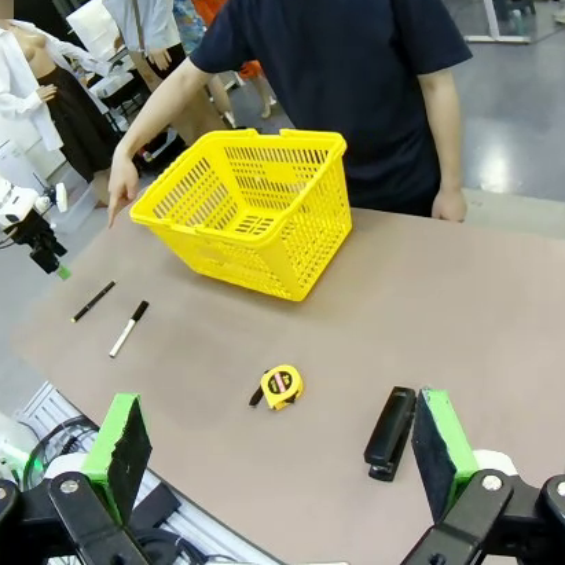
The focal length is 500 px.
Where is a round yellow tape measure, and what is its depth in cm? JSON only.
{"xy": [281, 386], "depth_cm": 70.4}
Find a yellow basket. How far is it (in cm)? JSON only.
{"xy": [250, 206], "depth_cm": 106.0}
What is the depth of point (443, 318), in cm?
69.6
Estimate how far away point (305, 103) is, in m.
0.986
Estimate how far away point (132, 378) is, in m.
0.857
